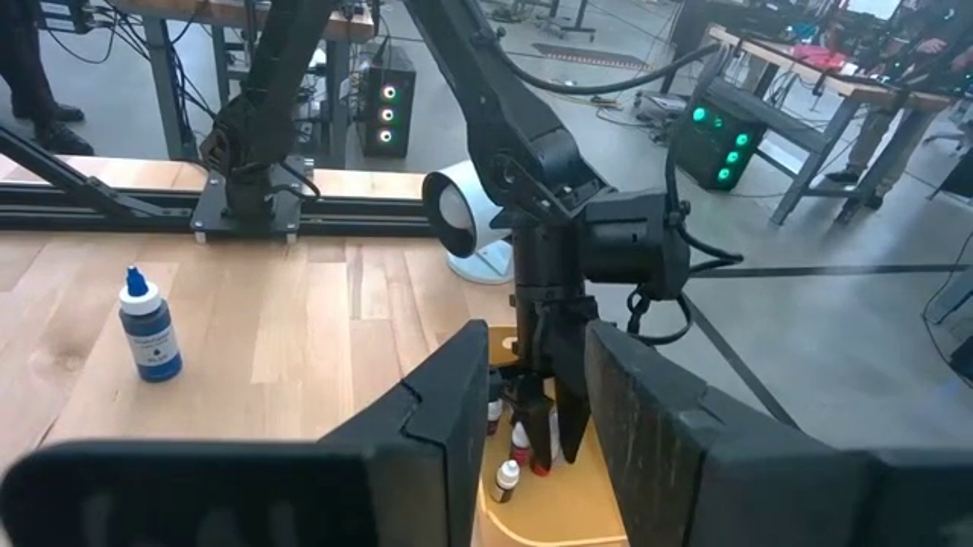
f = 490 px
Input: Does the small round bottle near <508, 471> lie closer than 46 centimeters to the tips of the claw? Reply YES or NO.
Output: YES
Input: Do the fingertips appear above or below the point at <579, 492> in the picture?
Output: above
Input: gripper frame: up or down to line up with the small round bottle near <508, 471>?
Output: down
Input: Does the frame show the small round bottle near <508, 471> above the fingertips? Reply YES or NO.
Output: NO
